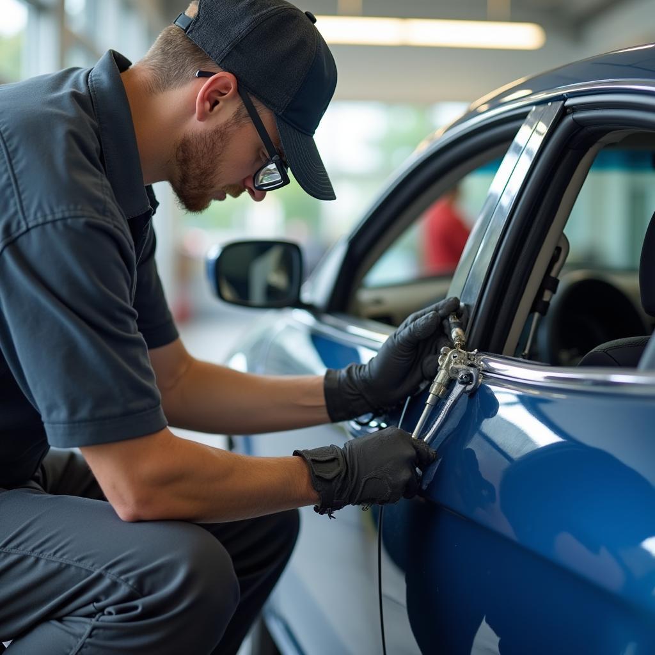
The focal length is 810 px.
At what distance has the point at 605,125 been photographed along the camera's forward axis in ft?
3.92

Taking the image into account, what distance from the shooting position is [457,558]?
1101mm

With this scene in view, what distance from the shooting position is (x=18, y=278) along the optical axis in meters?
1.12

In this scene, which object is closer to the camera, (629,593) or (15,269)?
(629,593)

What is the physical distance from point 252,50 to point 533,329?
694 millimetres

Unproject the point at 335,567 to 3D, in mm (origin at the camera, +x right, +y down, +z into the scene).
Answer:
(16, 468, 1576)

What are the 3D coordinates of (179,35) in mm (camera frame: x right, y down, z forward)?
(-270, -532, 1474)

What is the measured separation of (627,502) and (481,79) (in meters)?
11.7

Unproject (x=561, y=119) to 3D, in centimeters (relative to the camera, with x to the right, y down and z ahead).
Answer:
(36, -32, 125)

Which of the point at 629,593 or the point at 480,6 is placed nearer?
the point at 629,593

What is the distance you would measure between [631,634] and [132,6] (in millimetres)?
9566

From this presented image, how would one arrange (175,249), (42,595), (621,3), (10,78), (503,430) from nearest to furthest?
(503,430)
(42,595)
(10,78)
(621,3)
(175,249)

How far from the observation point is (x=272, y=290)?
215 centimetres

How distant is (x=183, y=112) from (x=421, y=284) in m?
1.18

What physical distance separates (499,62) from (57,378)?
11.8m

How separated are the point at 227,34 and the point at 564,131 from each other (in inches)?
23.8

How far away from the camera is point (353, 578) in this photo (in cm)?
147

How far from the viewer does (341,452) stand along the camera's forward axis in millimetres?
1296

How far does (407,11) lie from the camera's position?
10719 millimetres

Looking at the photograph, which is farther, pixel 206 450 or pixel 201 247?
pixel 201 247

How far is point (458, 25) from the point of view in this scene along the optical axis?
827cm

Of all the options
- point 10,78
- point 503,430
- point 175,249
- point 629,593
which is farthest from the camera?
point 175,249

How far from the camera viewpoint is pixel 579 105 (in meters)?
1.21
